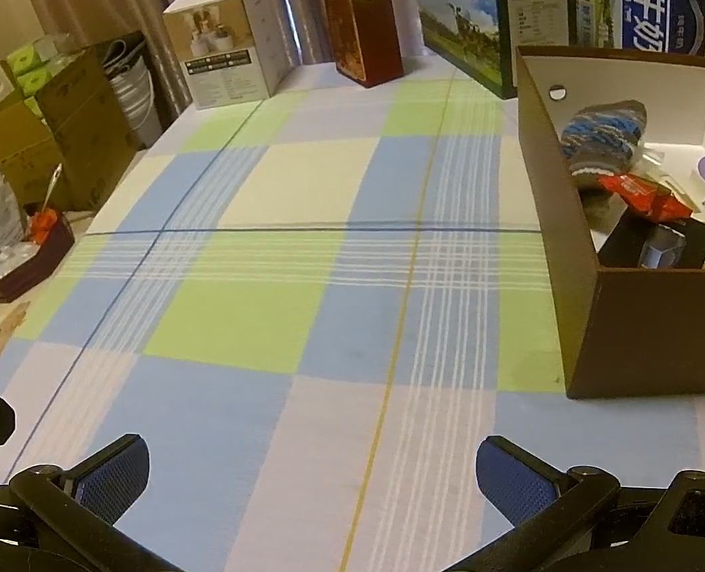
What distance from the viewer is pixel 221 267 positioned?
470 millimetres

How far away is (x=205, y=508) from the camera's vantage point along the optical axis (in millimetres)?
290

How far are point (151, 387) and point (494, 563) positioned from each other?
363mm

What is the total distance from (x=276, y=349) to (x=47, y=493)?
0.31m

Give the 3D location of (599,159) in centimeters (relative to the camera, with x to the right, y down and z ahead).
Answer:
(21.4, -11.1, 38.7)

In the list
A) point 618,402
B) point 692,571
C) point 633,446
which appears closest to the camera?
point 692,571

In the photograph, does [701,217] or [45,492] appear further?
[701,217]

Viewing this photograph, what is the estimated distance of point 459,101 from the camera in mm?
629

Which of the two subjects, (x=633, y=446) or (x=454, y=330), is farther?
(x=454, y=330)

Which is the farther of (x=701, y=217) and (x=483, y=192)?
(x=483, y=192)

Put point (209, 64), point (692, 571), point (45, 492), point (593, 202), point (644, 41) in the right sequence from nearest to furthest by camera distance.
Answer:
point (692, 571), point (45, 492), point (593, 202), point (644, 41), point (209, 64)

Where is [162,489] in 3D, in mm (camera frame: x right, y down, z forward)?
(-128, 138, 304)

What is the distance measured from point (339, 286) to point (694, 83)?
45.5 centimetres

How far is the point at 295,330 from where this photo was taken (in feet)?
1.29

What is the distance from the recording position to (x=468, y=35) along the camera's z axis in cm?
62.8

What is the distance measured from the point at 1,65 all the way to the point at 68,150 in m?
0.54

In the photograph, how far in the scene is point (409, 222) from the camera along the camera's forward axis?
467 millimetres

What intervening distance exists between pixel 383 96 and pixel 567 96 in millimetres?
275

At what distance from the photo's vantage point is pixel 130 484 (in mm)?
104

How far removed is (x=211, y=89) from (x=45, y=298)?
0.42m

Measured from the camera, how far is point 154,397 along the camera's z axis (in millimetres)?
366

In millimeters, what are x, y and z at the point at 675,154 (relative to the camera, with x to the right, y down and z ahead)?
(371, -155, 476)

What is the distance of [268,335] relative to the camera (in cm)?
39.5
